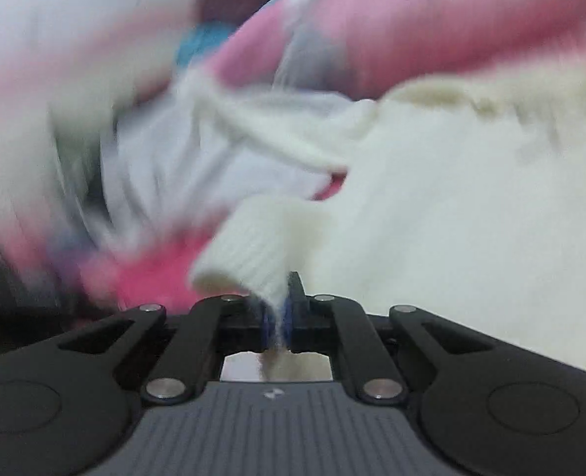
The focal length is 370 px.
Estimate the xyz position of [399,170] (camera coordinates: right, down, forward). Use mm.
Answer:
(112, -69, 372)

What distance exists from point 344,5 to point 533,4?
0.37m

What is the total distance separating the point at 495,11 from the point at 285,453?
71.8 centimetres

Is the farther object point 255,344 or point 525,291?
point 525,291

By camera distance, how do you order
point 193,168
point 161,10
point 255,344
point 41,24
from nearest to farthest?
point 255,344, point 193,168, point 41,24, point 161,10

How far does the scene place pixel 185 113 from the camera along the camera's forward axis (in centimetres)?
51.3

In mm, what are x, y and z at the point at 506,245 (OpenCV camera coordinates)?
(146, 9, 222)

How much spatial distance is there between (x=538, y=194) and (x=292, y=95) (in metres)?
0.47

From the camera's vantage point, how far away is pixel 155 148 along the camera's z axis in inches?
19.37

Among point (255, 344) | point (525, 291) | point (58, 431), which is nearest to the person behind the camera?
point (58, 431)

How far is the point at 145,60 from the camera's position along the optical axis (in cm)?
137.1

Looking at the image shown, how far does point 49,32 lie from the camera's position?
3.483 feet

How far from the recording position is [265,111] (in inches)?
23.22

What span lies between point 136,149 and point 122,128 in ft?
0.21

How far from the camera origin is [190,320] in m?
0.09

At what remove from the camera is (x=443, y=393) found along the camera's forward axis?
0.192ft

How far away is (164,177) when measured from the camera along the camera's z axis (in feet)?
1.56

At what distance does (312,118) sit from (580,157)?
418 millimetres

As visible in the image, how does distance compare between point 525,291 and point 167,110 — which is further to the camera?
point 167,110

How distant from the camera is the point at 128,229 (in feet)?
1.60

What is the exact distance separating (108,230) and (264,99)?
34.4 cm

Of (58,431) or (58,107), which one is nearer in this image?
(58,431)

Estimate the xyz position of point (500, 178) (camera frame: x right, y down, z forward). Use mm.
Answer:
(187, -48, 291)
